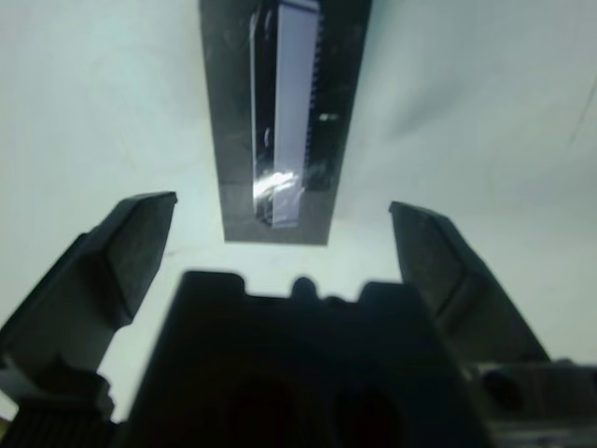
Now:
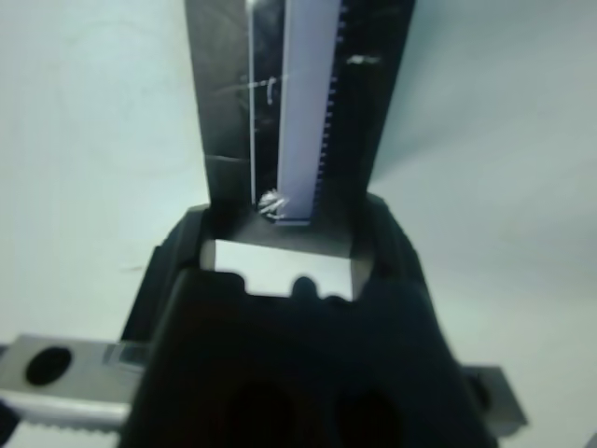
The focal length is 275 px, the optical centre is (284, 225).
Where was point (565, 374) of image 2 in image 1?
[574, 311]
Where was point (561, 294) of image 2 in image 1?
[551, 230]
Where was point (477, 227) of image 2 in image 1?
[456, 175]
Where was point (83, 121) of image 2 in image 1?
[116, 125]
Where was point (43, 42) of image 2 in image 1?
[77, 65]
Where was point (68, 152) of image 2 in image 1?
[107, 152]
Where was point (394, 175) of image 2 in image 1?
[374, 137]
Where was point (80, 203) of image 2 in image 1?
[120, 194]
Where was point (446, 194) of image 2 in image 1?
[423, 148]
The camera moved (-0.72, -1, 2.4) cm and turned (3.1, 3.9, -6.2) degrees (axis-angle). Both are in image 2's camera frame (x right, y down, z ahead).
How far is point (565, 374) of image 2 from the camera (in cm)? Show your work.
In image 1: (574, 311)
Lens distortion: too large to triangulate
Estimated depth ≈ 21.5 cm
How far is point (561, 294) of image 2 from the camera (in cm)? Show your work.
In image 1: (551, 230)
Lens distortion: too large to triangulate
Estimated depth ≈ 15.6 cm
